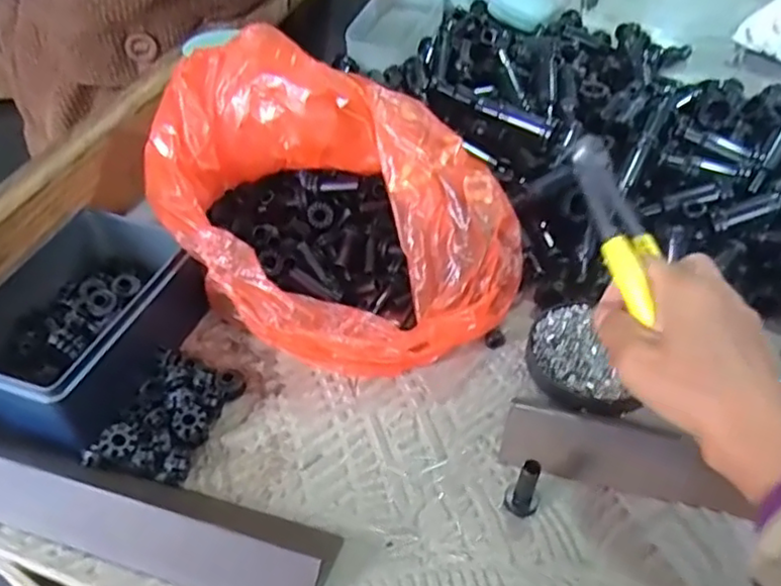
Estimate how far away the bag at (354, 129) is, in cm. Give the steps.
Endpoints: (153, 119), (512, 304)
Physical size ≈ 26.1 cm
Apparent size = sqrt((512 - 153)^2 + (304 - 119)^2) = 404 px
Focal length ≈ 660 px
Distance = focal length * physical size / apparent size = 660 * 26.1 / 404 = 42.6 cm
